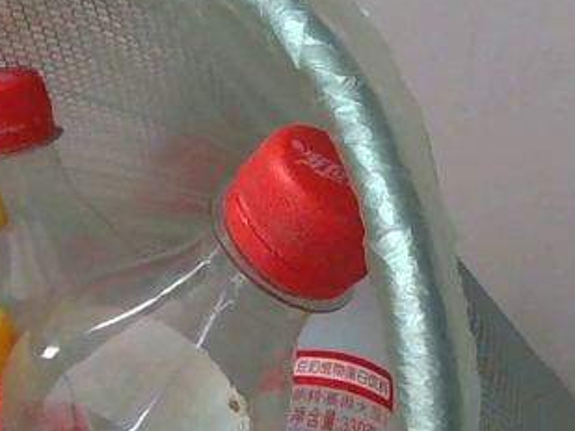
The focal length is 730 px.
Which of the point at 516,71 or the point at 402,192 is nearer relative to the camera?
the point at 402,192

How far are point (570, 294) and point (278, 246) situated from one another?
0.275 m

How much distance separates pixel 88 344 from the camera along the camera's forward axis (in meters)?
0.149

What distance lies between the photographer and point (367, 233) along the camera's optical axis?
9.9 cm

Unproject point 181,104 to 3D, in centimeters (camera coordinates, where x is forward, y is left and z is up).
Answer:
(22.4, 3.1, 3.2)

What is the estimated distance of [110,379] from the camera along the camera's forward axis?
144mm

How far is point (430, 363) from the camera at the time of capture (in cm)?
8.8

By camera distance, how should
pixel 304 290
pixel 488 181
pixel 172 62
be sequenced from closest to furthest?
pixel 304 290, pixel 172 62, pixel 488 181

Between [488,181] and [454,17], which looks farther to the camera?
[454,17]

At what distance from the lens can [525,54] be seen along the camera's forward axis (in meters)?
0.421

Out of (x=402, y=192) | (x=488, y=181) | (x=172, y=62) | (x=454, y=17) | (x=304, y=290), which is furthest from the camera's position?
(x=454, y=17)

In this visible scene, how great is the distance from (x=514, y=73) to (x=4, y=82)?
11.83 inches

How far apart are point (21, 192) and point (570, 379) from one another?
257 mm

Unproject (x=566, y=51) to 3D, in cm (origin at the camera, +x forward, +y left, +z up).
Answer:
(40.7, -15.7, 9.2)

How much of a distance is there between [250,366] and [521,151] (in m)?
0.300

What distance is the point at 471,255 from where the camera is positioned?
1.290ft

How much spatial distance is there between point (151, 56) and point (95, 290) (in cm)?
7.9

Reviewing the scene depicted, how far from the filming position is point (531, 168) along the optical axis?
392mm

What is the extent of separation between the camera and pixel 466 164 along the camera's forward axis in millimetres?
415

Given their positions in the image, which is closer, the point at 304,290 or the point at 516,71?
the point at 304,290

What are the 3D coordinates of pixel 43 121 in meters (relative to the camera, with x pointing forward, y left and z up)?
(0.214, 0.067, 0.026)

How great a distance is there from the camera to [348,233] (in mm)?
120

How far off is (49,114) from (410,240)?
0.150 metres
